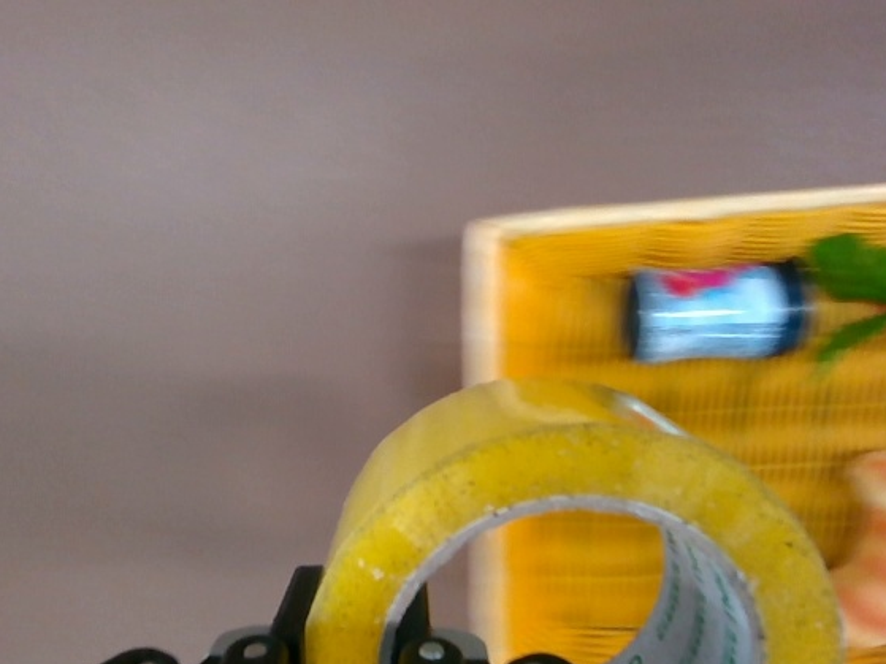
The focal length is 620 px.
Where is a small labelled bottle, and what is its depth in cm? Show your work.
Location: (736, 312)
Endpoints: (714, 270), (720, 357)
Apparent size = sqrt((720 - 714)^2 + (357 - 270)^2) = 87 px
Real size: about 4.3 cm
Depth = focal length * real size / apparent size = 620 * 4.3 / 87 = 30.6 cm
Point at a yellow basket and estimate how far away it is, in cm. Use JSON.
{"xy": [546, 276], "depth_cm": 33.2}
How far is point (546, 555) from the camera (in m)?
0.372
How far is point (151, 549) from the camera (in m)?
0.396
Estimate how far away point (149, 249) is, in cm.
35.9
